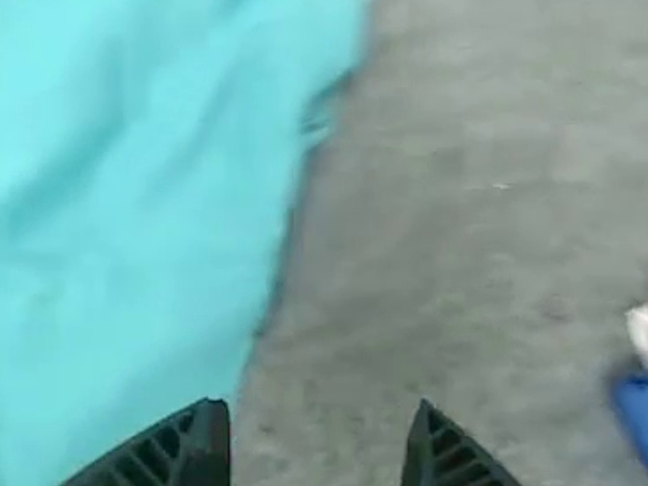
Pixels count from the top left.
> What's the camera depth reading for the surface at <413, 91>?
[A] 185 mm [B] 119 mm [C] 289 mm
C
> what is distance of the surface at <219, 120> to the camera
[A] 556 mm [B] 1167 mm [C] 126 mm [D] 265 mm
D
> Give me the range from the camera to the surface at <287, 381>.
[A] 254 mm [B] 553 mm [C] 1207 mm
A
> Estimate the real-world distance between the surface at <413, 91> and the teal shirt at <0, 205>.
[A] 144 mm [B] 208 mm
A
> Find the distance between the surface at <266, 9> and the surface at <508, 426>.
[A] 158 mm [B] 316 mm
A
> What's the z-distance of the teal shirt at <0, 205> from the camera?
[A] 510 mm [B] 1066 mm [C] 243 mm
C
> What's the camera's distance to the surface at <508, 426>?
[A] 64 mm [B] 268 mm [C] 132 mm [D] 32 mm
B
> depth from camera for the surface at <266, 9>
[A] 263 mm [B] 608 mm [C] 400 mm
A
